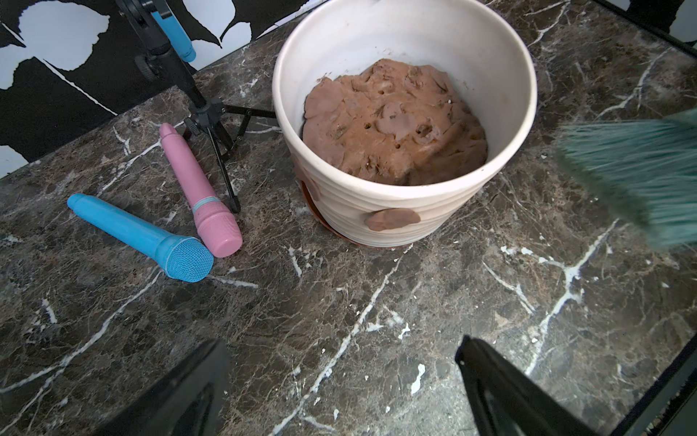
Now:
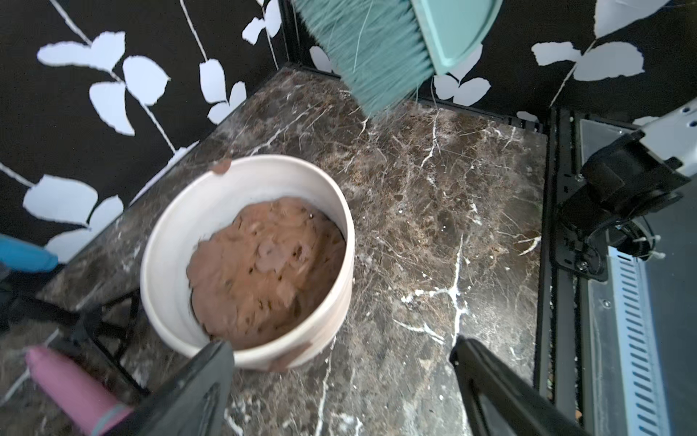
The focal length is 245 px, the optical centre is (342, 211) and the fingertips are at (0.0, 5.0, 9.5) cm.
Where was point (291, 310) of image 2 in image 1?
[400, 182]
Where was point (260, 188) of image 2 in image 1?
[406, 43]
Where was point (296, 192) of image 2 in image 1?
[446, 64]
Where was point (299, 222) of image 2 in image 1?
[434, 101]
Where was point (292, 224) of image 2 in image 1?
[426, 101]
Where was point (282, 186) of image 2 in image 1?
[434, 49]
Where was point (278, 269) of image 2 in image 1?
[399, 137]
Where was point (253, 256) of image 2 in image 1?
[375, 114]
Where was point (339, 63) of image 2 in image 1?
out of view
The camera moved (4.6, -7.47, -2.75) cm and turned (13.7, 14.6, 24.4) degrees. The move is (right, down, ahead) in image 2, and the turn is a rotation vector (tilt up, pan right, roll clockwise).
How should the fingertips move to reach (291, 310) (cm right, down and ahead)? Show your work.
Match in image 1: (400, 182)
Lens distortion: small, but non-square pixels can throw off triangulation
Depth ≈ 25.5 cm
Right of the camera ≈ -5.3 cm
Down from the camera ≈ 9.7 cm
From the fingertips = (right, down, depth) - fingertips = (-5.3, 9.7, 25.5) - (0.0, 5.0, 9.5) = (-5.3, 4.7, 16.0) cm
Would the fingertips close on that exact spot? no
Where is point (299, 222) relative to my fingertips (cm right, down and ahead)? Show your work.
Match in image 1: (434, 101)
Lens distortion: small, but non-square pixels can throw off triangulation
Depth ≈ 31.5 cm
Right of the camera = (x - centre x) · depth / focal length = (299 - 342) · 31.5 / 245 = -5.5 cm
Down from the camera = (y - centre y) · depth / focal length = (222 - 211) · 31.5 / 245 = 1.4 cm
From the fingertips = (right, down, depth) - fingertips = (-5.5, 1.4, 31.5) - (0.0, 5.0, 9.5) = (-5.5, -3.6, 22.0) cm
Would the fingertips close on that exact spot? no
